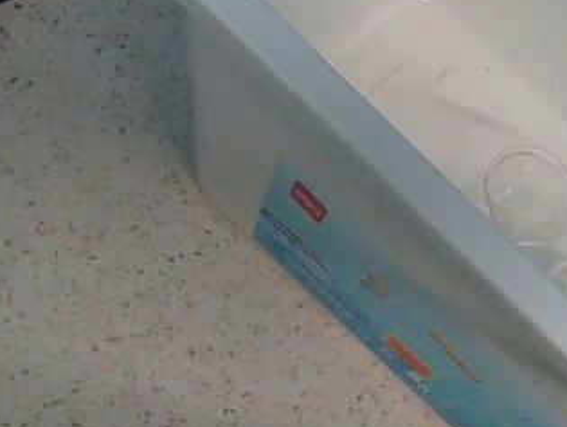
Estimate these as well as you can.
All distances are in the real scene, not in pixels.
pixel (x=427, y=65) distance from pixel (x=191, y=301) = 18.8 cm.
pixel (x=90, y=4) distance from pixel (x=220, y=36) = 21.3 cm.
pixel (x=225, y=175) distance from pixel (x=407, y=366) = 11.0 cm.
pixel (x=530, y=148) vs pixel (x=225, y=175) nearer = Pixel (x=225, y=175).
